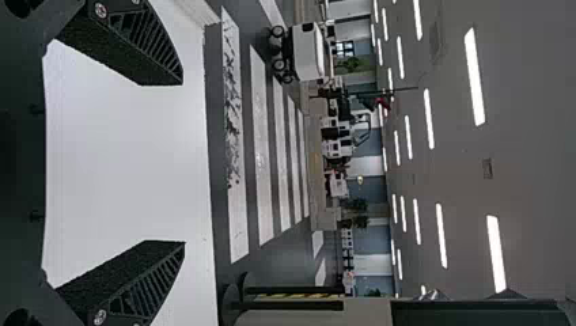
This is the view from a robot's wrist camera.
Q: Tell me the distance between the camera and pixel 504,118. A rough figure will do. Tell me briefly.
A: The camera sees pixel 504,118 at a depth of 3.2 m.
Q: how far pixel 485,223 from pixel 409,196
A rough figure will do. Answer in a sentence.
A: A string stretched from pixel 485,223 to pixel 409,196 would measure 5.2 m.
Q: Pixel 534,216 vs pixel 298,76: is the first one nearer the camera? Reply YES or NO.
A: YES
Q: Quick check: how far is pixel 534,216 from pixel 298,76? A rough figure will do. Tell me briefly.
A: Pixel 534,216 and pixel 298,76 are 3.3 m apart.
